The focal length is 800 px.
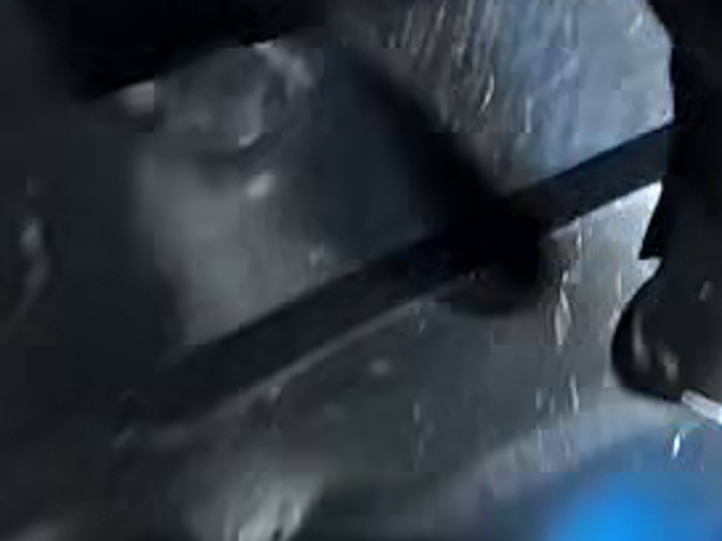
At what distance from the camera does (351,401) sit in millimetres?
140

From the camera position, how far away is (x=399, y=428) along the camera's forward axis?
14.4 cm

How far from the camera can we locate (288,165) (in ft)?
0.418

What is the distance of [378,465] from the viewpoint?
0.146 m

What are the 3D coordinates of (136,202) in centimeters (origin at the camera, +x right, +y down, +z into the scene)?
(-3.3, -1.1, 12.9)

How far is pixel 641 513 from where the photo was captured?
15.9cm

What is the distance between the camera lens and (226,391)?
137mm

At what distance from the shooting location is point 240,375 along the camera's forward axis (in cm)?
13.7

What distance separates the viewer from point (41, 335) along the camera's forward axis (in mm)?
135

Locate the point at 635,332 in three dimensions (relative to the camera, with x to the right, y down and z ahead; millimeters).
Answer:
(38, 9, 109)

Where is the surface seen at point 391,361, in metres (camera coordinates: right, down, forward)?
(0.006, 0.015, 0.138)

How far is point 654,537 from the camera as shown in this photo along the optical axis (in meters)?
0.161
